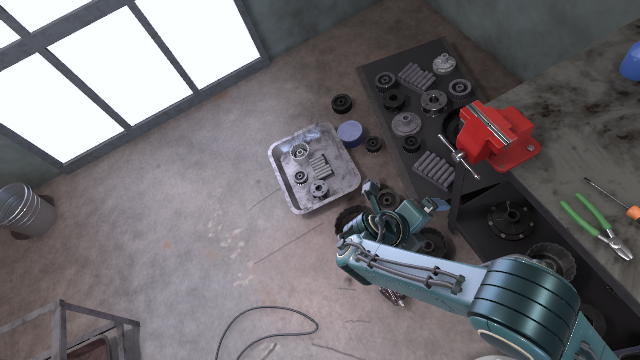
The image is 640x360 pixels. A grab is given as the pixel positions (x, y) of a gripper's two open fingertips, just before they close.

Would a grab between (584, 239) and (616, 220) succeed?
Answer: Yes

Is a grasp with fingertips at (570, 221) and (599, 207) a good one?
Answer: Yes

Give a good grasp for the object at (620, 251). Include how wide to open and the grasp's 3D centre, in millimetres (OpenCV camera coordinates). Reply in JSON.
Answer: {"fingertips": [[582, 234], [612, 218]], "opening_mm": 77, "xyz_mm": [622, 104, 855]}

